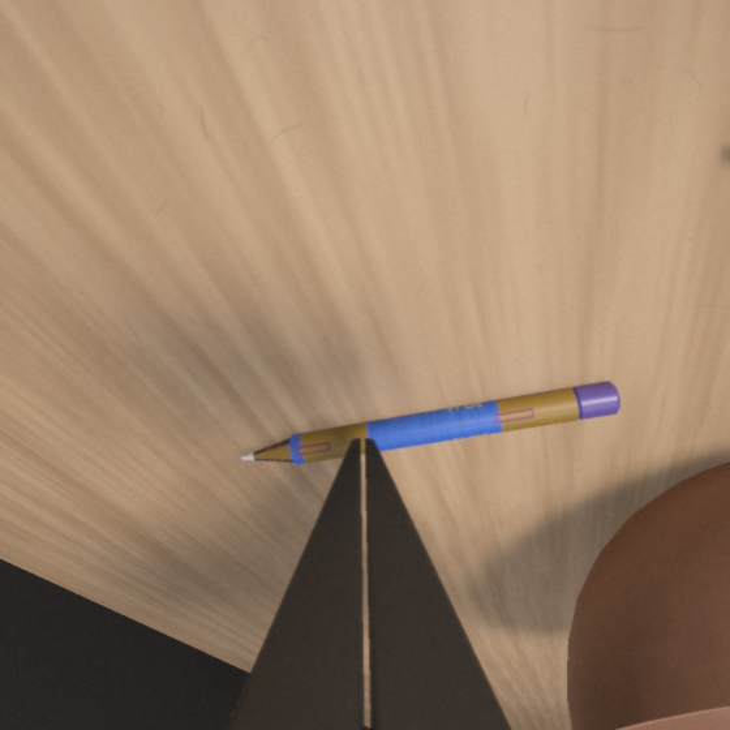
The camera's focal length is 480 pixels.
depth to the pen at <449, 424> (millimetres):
142
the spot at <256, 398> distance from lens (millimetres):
144
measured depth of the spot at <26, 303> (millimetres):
117
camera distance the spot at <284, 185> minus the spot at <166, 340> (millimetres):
-30
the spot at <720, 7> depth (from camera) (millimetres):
77
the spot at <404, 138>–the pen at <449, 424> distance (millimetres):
81
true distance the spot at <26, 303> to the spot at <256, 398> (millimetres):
62
